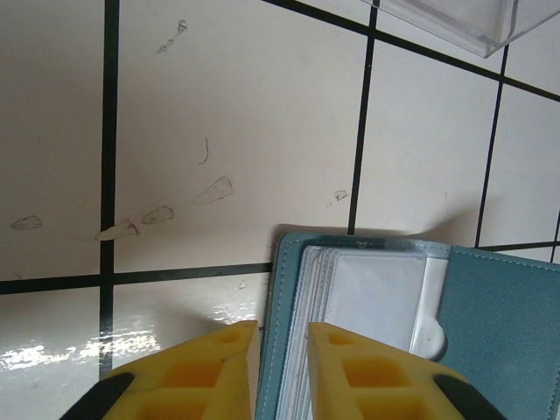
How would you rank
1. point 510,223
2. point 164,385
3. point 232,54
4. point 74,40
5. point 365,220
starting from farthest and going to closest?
point 510,223 > point 365,220 > point 232,54 > point 74,40 > point 164,385

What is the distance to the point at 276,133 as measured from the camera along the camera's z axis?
132 millimetres

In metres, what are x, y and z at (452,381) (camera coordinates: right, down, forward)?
(0.031, 0.030, 0.061)

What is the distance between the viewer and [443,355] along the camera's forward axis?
18.0 centimetres

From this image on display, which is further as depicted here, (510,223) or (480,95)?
(510,223)

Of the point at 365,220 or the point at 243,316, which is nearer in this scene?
the point at 243,316

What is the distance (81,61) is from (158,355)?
0.084 metres

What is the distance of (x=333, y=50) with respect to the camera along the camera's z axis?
0.139m

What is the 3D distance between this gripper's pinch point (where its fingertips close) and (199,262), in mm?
46

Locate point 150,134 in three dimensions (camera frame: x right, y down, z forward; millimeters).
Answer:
(-41, -25, 111)

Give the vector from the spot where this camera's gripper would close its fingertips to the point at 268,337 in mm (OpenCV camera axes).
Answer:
(-5, 16, 43)

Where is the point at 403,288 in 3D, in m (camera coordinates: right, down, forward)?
(0.058, 0.035, 0.160)

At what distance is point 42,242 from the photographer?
101 mm

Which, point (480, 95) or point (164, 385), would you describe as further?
point (480, 95)

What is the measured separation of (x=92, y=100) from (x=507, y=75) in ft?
0.707

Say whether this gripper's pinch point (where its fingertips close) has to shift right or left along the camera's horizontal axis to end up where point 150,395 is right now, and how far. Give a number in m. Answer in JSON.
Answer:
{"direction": "left", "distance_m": 0.023}

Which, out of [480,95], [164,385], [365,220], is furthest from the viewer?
[480,95]

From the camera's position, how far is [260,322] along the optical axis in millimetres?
141

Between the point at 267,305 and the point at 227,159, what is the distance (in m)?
0.060

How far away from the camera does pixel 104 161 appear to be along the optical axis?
10.5 cm

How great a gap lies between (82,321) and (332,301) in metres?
0.091

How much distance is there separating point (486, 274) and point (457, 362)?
4.8 cm

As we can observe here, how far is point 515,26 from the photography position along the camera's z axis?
194 mm

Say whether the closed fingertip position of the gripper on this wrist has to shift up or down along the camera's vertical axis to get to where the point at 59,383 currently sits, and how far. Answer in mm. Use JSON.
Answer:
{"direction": "down", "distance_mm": 20}

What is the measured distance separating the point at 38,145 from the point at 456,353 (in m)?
0.199

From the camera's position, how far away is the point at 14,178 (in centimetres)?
9.5

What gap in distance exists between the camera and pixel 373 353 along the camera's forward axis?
0.234 ft
